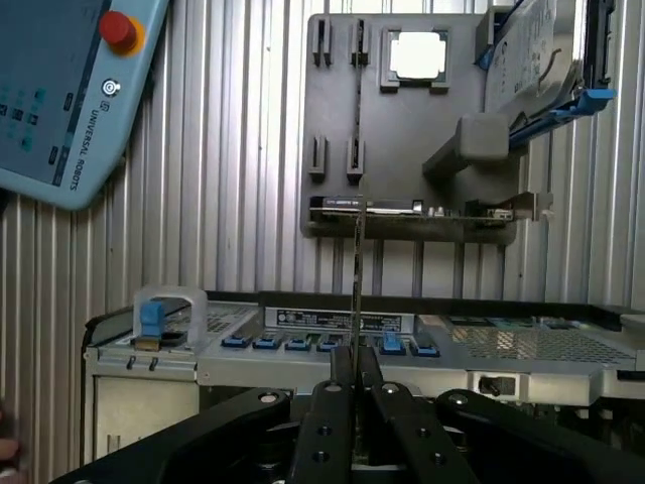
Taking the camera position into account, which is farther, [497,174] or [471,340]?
[497,174]

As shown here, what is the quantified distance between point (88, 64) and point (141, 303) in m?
0.27

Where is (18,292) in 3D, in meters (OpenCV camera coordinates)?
(-0.325, 0.050, 0.421)

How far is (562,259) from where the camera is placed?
14.97 inches

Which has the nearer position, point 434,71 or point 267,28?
point 434,71

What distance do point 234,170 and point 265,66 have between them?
0.359 ft

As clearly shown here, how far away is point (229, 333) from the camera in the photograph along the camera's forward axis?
28.5cm

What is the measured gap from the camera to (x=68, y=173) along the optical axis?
37.8 cm

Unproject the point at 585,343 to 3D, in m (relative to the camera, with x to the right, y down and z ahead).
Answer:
(0.194, 0.071, 0.289)

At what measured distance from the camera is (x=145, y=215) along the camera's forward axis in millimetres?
411

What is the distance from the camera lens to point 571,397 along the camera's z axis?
218 mm

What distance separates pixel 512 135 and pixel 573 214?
12.5 centimetres

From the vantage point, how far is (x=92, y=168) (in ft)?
1.23

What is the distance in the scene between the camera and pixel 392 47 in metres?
0.37

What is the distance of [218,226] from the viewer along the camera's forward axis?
40.6 cm

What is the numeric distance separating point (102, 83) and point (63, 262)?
189 millimetres

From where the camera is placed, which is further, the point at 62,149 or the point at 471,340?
the point at 62,149
